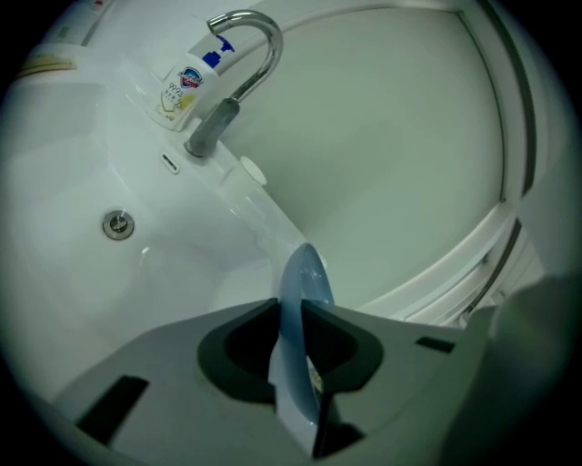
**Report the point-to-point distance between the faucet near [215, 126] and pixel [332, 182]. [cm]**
Around 41 cm

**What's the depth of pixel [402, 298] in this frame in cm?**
Around 79 cm

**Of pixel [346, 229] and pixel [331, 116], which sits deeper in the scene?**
Pixel [346, 229]

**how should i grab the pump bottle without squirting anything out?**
grip it around the sides of its body and keep off the pump head on top.

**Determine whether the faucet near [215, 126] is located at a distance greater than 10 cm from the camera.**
Yes

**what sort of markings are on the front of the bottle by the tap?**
it has a printed label with a blue and red logo near the top and some yellow artwork below.

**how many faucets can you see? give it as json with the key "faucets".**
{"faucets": 1}

